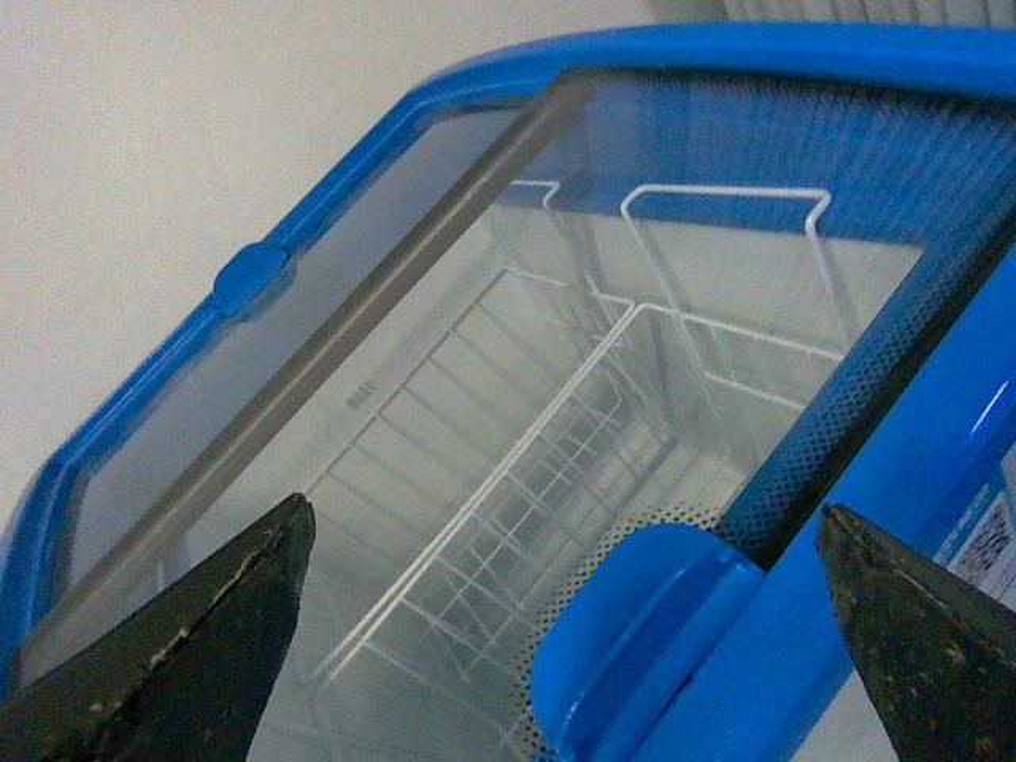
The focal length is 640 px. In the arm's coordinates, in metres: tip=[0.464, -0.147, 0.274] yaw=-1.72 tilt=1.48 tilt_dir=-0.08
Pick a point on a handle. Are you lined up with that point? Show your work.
Handle: pixel (635, 637)
Where the gripper would land if lowered straight down: (785, 753)
Offset right in the image: about -0.022 m
Offset up in the image: about 0.027 m
Image right, in the arm's axes = (cos(yaw), sin(yaw)) = (cos(-1.72), sin(-1.72)) = (-0.149, -0.989)
Image up, in the arm's axes = (-sin(yaw), cos(yaw)) = (0.989, -0.149)
Move = offset right * image right + offset up * image up = -0.022 * (-0.149, -0.989) + 0.027 * (0.989, -0.149) = (0.030, 0.018) m
Goal = tip + move = (0.464, -0.147) + (0.030, 0.018) = (0.494, -0.129) m
Length of the move = sqrt(0.030^2 + 0.018^2) = 0.035 m
Lined up (within 0.02 m)? 0.035 >= 0.02, so no
